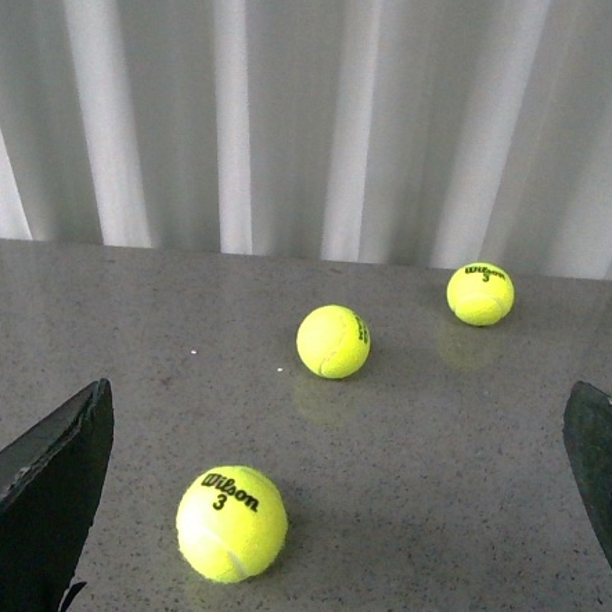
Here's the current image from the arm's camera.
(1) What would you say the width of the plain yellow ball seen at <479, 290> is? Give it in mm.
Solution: roughly 68mm
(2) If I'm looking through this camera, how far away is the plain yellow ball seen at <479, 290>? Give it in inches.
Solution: roughly 22.8in
